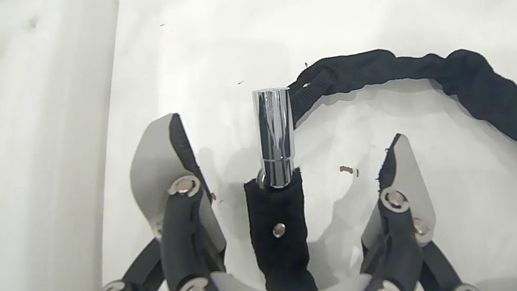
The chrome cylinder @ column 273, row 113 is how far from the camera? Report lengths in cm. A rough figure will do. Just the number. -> 11
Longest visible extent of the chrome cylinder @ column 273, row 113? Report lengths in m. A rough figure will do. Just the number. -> 0.05
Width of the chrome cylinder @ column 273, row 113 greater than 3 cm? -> No.
